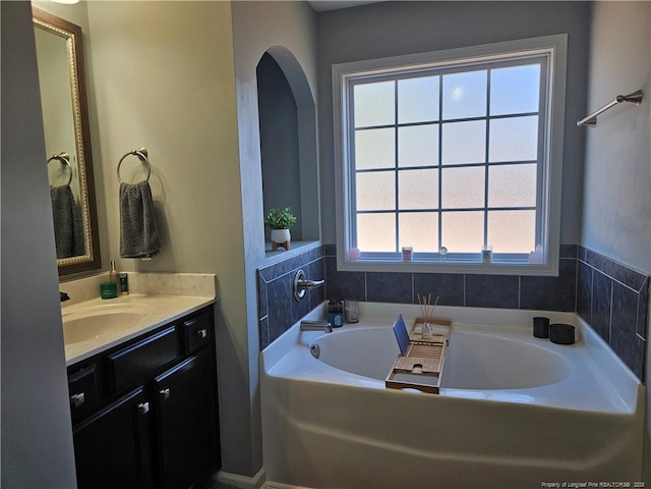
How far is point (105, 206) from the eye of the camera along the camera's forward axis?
206 cm

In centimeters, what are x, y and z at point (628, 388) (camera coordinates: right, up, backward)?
(122, -58, -160)

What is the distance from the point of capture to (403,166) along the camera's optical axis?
8.79 ft

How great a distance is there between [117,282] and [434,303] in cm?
188

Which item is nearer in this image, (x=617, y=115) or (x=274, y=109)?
(x=617, y=115)

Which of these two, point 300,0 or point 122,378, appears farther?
point 300,0

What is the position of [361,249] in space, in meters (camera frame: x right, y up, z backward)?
(0.26, -0.03, -2.82)

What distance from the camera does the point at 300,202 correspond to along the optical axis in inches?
109

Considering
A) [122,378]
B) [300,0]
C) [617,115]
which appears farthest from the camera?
[300,0]

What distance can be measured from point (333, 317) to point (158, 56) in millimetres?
1756

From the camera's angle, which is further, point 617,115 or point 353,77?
point 353,77

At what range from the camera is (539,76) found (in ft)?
7.69

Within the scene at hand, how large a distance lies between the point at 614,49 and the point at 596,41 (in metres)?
0.32

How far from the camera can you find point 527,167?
2.43m

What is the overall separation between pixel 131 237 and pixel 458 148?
6.52 feet

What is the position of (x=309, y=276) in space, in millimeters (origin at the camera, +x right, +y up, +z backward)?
(-101, -205, -2537)

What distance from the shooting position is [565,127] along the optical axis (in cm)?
225

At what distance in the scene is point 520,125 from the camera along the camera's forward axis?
2416 mm

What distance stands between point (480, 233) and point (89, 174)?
2273 mm

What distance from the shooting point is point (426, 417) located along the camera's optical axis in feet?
5.65

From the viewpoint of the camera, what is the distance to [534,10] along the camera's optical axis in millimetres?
2225

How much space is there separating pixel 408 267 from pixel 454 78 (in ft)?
4.05

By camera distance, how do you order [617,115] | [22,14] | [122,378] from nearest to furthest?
[22,14] → [122,378] → [617,115]
